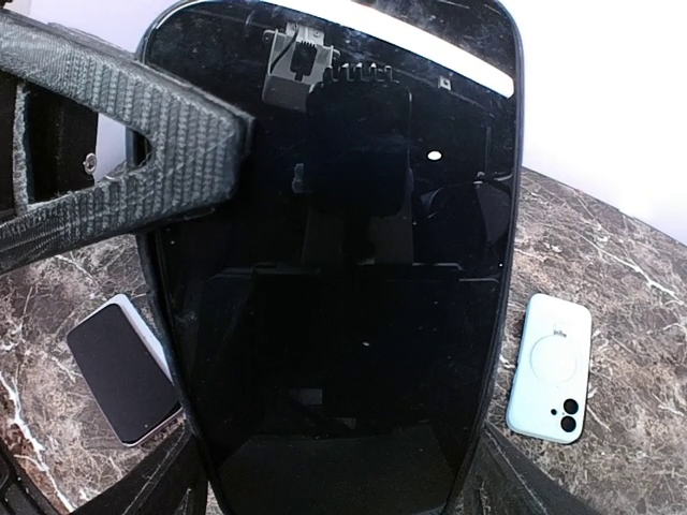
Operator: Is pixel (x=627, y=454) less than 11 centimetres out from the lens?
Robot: Nope.
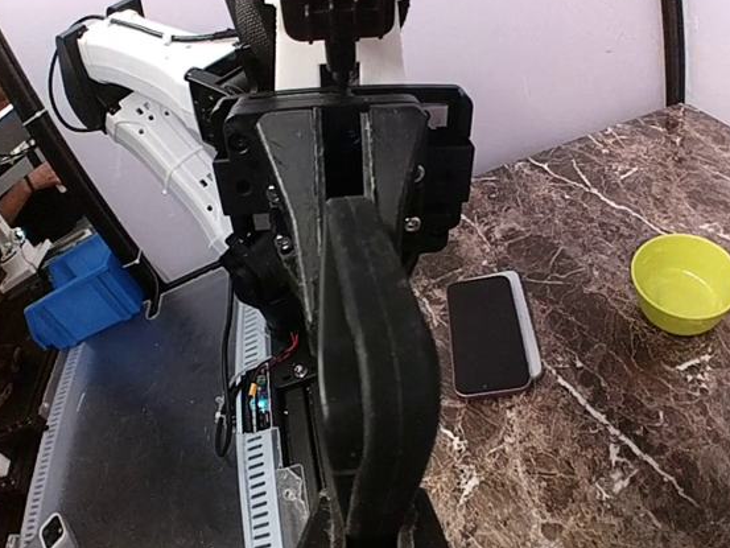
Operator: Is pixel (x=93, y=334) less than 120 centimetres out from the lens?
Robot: Yep.
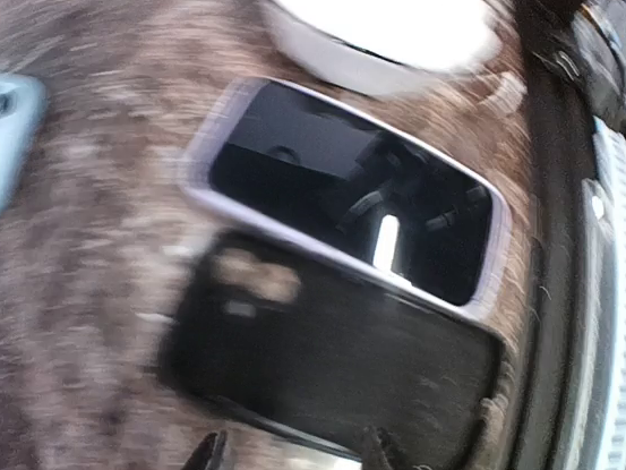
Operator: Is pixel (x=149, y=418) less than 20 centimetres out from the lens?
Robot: Yep.
